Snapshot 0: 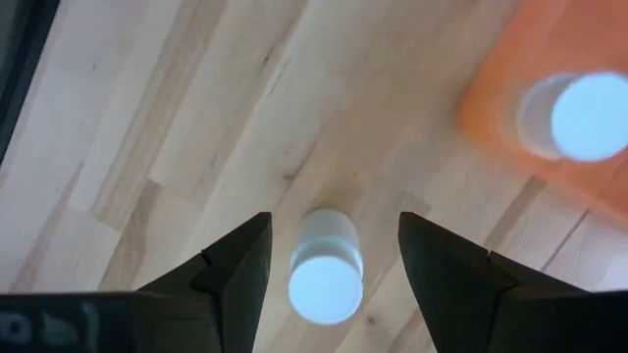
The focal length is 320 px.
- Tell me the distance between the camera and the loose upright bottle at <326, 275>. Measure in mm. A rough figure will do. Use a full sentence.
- The loose upright bottle at <326, 275> appears at a camera distance of 148 mm.
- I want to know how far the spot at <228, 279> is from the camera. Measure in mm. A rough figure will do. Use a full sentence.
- The camera is separated from the spot at <228, 279> by 64 mm.
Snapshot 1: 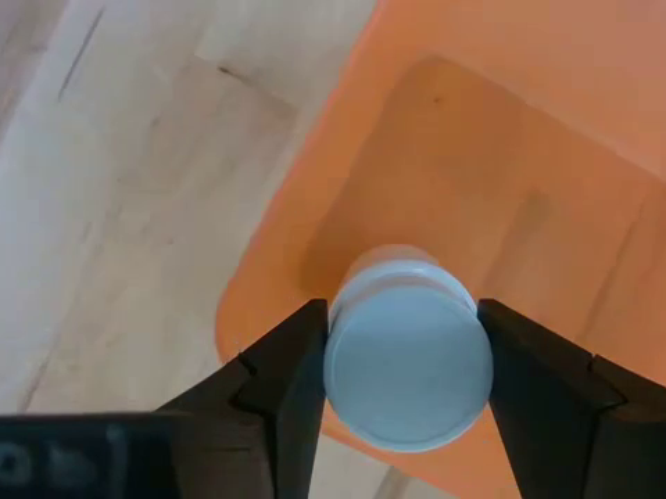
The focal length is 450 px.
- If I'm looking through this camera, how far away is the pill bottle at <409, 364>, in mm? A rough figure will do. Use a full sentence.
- The scene depth at the pill bottle at <409, 364> is 89 mm.
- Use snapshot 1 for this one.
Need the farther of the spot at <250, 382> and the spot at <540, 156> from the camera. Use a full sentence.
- Checking the spot at <250, 382> against the spot at <540, 156>, the farther from the camera turns out to be the spot at <540, 156>.
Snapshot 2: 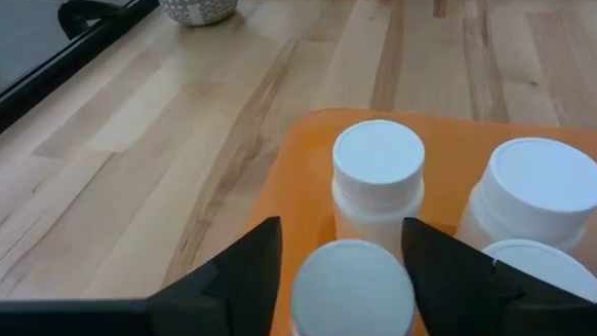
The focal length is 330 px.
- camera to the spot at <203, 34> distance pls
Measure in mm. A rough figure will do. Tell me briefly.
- The spot at <203, 34> sits 414 mm from the camera.
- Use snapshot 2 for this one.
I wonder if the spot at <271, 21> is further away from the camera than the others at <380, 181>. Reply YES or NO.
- YES
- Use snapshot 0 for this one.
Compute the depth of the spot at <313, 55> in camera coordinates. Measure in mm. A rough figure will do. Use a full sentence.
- The range from the camera to the spot at <313, 55> is 200 mm.
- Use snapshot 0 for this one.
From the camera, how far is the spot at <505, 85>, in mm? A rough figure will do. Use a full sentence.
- The camera sees the spot at <505, 85> at a depth of 196 mm.
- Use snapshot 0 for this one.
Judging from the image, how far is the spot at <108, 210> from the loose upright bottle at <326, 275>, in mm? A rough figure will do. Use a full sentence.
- The Euclidean distance from the spot at <108, 210> to the loose upright bottle at <326, 275> measures 171 mm.
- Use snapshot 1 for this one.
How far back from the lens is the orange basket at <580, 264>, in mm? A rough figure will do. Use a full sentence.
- From the lens, the orange basket at <580, 264> is about 165 mm away.
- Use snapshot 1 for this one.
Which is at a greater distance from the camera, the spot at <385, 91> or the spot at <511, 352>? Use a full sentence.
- Comparing how far the spot at <385, 91> and the spot at <511, 352> are from the camera, the farther is the spot at <385, 91>.
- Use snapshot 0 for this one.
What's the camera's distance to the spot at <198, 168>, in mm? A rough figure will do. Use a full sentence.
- The camera sees the spot at <198, 168> at a depth of 216 mm.
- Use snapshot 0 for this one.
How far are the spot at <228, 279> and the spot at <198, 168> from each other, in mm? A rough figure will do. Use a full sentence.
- The spot at <228, 279> and the spot at <198, 168> sit about 166 mm from each other.
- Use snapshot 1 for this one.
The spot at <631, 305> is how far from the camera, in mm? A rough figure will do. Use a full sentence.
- Seen from the camera, the spot at <631, 305> lies at a depth of 166 mm.
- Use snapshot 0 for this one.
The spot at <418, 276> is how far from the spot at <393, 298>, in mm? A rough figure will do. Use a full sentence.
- The segment joining the spot at <393, 298> and the spot at <418, 276> has a length of 149 mm.
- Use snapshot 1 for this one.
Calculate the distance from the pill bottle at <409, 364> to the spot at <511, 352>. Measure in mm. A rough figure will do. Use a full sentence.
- The pill bottle at <409, 364> and the spot at <511, 352> sit about 20 mm from each other.
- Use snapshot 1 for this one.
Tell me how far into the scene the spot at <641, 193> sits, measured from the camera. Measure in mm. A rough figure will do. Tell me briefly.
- The spot at <641, 193> is at a depth of 163 mm.
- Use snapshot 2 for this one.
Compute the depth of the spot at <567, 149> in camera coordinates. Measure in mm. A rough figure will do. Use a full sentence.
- The spot at <567, 149> has a depth from the camera of 123 mm.
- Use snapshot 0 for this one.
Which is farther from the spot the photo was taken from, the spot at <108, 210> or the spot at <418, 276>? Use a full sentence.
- Of the spot at <108, 210> and the spot at <418, 276>, the one sitting further away is the spot at <108, 210>.
